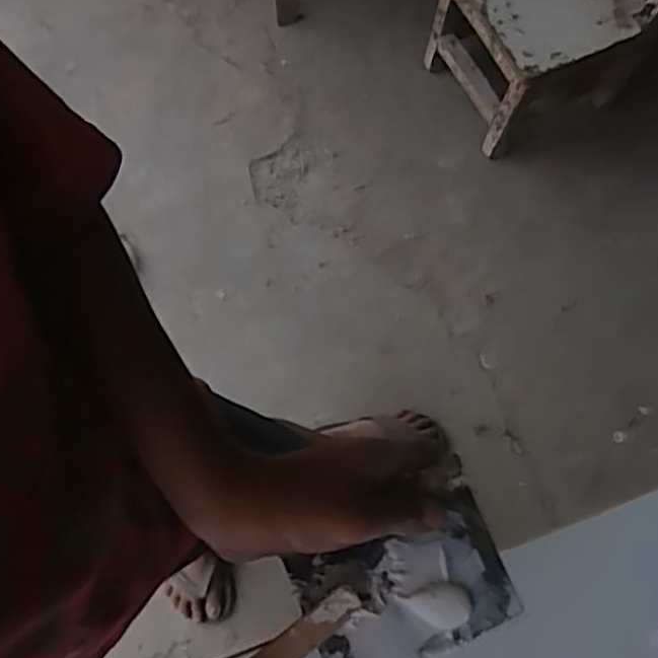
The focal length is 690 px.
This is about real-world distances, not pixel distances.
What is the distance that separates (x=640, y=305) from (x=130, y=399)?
131.2 cm

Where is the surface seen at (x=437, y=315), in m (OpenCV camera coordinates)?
(0.234, -0.030, 1.468)

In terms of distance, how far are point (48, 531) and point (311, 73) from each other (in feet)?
4.877

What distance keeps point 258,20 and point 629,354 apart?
3.869ft

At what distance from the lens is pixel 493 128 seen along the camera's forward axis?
147.1 centimetres

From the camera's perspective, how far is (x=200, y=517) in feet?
1.262

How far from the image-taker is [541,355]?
149.6 cm

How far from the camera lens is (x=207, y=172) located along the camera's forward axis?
1608 millimetres

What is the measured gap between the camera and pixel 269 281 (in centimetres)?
152.2

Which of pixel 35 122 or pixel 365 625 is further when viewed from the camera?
pixel 365 625

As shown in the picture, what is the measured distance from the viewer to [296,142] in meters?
1.633

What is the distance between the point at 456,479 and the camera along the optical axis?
16.99 inches

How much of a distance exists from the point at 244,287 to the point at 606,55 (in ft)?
2.893

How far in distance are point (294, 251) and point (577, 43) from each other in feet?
2.353

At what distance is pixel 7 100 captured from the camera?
31.4cm

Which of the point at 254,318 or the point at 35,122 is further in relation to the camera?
the point at 254,318

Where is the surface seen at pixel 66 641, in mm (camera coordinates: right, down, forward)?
(-134, 160, 385)

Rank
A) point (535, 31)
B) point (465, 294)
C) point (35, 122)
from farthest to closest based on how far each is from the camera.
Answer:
point (465, 294) → point (535, 31) → point (35, 122)

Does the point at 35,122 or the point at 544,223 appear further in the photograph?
the point at 544,223

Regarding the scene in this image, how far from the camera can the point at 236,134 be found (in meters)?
1.651

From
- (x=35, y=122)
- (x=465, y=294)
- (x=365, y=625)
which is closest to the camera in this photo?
(x=35, y=122)

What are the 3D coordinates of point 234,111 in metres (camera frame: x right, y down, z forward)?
(-0.224, -0.527, 1.661)

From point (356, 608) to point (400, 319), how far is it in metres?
1.090
